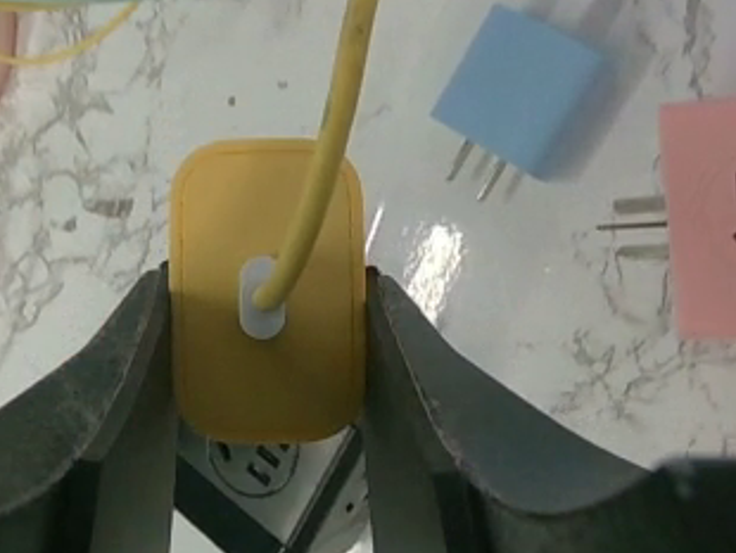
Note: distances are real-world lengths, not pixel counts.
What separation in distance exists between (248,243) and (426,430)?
58 millimetres

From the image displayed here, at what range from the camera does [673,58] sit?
0.29 meters

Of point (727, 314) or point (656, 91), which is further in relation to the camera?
point (656, 91)

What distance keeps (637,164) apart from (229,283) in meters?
0.19

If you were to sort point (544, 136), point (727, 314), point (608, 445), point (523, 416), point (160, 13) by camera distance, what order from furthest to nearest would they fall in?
point (160, 13)
point (608, 445)
point (544, 136)
point (727, 314)
point (523, 416)

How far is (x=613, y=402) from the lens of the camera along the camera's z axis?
0.991 ft

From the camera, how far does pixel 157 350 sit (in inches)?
4.30

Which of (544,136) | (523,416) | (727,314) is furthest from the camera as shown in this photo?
(544,136)

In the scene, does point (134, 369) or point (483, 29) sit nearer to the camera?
point (134, 369)

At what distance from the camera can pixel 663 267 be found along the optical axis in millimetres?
296

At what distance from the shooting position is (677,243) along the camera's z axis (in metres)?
0.24

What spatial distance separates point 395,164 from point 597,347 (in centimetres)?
9.1

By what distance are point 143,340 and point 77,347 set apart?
29.1 centimetres

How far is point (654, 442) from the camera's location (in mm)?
298

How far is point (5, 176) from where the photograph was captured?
15.83 inches

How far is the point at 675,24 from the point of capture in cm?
29.2

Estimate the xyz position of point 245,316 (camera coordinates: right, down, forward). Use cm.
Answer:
(-1.8, 0.6, 13.6)

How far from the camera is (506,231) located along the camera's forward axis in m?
0.31

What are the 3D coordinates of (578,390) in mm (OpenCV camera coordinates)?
(66, 35, 306)

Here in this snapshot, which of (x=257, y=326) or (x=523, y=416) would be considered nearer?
(x=523, y=416)

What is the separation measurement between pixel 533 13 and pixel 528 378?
12.1 cm

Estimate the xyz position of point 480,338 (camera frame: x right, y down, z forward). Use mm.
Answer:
(37, 20, 318)

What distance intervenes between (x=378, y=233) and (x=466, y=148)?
0.04m
